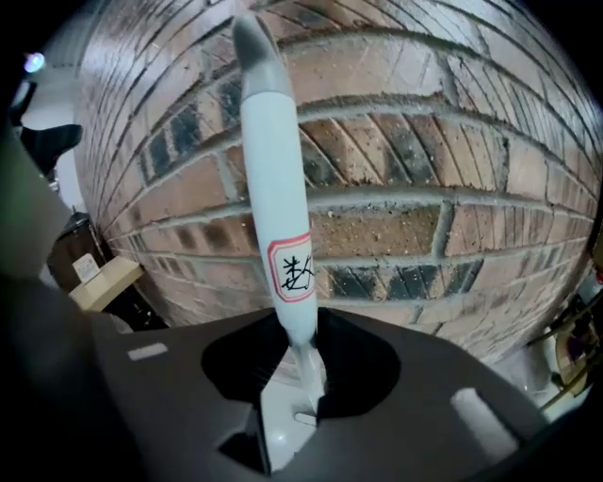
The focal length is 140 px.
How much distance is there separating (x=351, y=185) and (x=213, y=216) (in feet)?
0.454

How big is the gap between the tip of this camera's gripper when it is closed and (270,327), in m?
0.031

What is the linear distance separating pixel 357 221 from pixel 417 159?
0.064m

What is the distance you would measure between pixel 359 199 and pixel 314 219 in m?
0.039

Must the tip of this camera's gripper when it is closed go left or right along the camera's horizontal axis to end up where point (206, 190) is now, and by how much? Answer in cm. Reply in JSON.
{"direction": "left", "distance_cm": 8.9}

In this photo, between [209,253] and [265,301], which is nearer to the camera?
[209,253]

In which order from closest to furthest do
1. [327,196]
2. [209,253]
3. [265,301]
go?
[327,196] < [209,253] < [265,301]

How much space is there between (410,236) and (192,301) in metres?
0.460

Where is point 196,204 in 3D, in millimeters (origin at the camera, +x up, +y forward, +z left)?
(39, 135, 119)

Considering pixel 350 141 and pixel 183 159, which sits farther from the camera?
pixel 183 159

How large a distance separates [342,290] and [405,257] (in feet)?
0.243

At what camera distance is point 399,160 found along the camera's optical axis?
7.9 centimetres

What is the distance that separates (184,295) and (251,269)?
1.000 ft

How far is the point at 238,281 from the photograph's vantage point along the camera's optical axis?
18.7 cm

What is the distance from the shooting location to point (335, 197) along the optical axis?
0.336 ft

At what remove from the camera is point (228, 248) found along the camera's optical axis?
15.6cm

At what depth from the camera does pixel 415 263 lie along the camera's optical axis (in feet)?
0.372

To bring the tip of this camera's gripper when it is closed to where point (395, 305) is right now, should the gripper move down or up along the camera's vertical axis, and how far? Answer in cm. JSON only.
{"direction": "down", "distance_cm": 2.7}

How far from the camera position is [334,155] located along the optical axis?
8.8cm

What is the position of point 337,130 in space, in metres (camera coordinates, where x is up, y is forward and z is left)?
(0.072, 0.078, -0.023)

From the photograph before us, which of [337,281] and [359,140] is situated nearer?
[359,140]

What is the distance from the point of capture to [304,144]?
0.287ft

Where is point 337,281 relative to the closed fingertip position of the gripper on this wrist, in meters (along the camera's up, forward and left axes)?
(0.008, 0.039, -0.044)

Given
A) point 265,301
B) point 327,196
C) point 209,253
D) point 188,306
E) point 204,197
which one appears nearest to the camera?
point 327,196

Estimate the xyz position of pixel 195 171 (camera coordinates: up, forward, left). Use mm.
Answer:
(68, 115, 107)

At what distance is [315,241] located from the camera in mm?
126

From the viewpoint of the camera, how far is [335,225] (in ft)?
0.375
